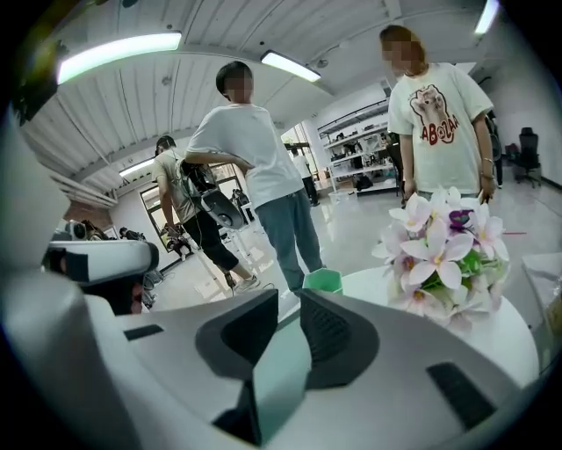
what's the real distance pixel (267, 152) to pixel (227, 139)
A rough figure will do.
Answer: 210 millimeters.
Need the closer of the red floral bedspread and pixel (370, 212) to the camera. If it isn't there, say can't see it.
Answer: can't see it
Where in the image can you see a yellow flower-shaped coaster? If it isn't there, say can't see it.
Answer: can't see it
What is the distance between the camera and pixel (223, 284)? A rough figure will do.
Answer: 1642 millimeters.
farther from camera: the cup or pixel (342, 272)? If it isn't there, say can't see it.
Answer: Pixel (342, 272).
